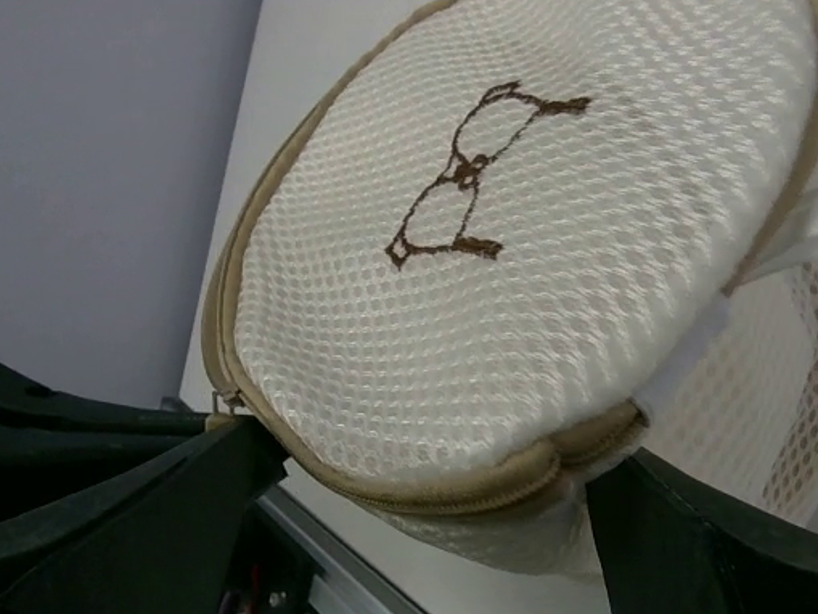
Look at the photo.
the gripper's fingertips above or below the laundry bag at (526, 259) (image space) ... Below.
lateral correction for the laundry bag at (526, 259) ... Right.
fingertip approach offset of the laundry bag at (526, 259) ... 0.8 cm.
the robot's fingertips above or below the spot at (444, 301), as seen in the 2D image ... Below.
